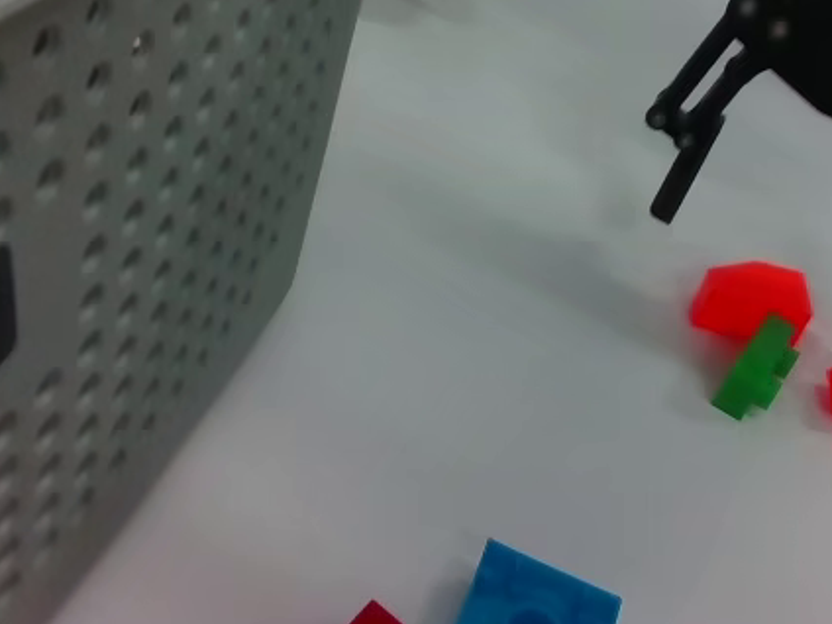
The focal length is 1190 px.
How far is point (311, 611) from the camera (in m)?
0.25
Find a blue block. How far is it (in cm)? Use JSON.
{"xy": [534, 623], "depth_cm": 25.2}
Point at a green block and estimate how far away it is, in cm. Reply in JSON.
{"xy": [752, 385], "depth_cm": 31.9}
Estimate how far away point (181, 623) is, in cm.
24.3
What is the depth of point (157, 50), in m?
0.17
